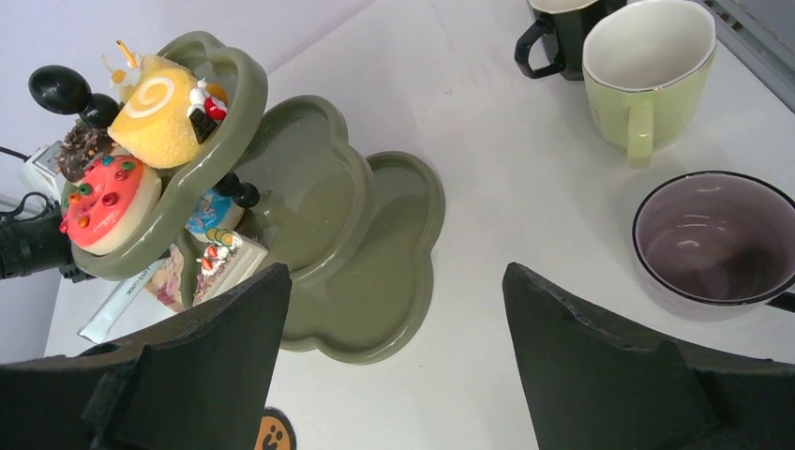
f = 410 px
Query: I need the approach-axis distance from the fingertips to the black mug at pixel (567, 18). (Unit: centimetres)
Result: 26.8 cm
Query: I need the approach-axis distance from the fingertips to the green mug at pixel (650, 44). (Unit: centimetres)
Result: 22.8 cm
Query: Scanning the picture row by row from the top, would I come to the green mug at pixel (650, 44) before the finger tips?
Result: Yes
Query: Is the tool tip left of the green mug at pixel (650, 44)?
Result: Yes
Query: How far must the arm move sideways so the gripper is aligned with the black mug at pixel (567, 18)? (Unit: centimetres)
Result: Right: 14.3 cm
